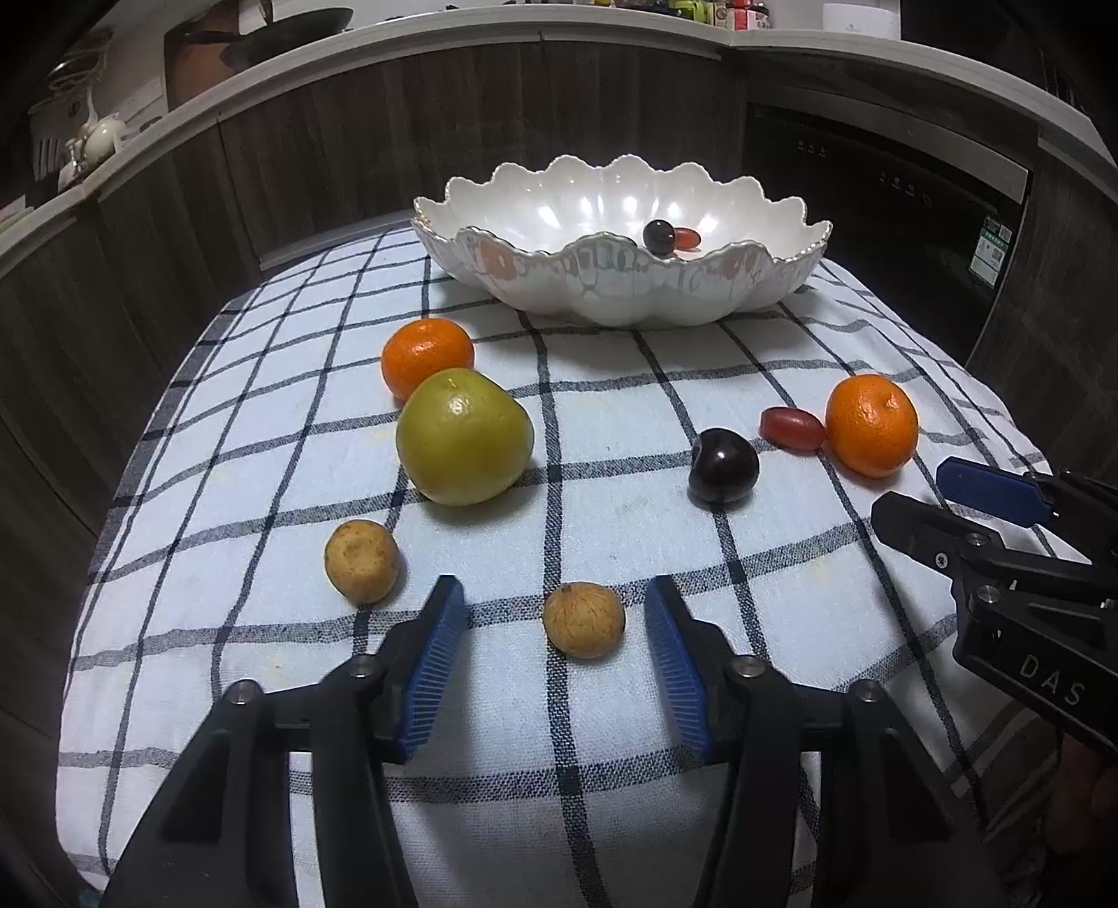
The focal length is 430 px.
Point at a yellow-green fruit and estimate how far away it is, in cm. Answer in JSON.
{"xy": [463, 436], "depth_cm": 12.9}
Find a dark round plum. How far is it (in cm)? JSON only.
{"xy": [724, 462], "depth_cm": 14.1}
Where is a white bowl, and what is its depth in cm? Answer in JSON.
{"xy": [580, 218], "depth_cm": 33.6}
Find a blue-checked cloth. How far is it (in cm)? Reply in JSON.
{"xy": [553, 786], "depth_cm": 9.2}
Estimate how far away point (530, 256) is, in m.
0.174
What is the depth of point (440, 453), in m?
0.129
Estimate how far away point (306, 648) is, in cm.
11.8
